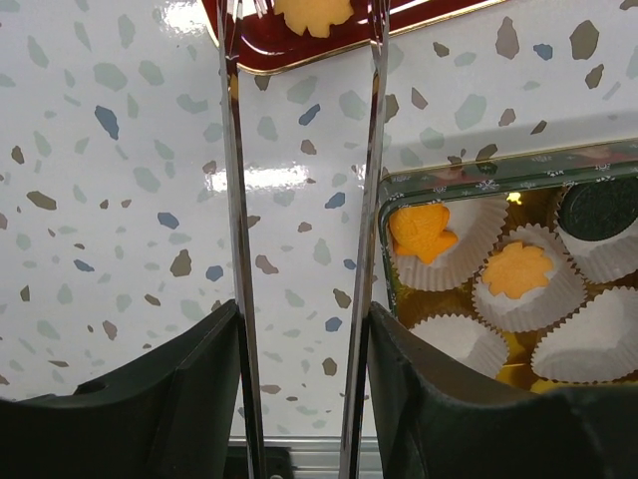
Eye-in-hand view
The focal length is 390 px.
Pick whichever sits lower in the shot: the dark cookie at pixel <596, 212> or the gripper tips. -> the gripper tips
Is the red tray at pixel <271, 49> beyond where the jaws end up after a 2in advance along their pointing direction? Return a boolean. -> true
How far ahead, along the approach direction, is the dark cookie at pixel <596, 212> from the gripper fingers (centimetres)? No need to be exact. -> 9
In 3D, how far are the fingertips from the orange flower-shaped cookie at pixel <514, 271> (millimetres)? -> 167
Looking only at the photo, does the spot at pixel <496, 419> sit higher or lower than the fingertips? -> lower
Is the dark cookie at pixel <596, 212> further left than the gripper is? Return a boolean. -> false
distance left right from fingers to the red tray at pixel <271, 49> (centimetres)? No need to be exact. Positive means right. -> -2
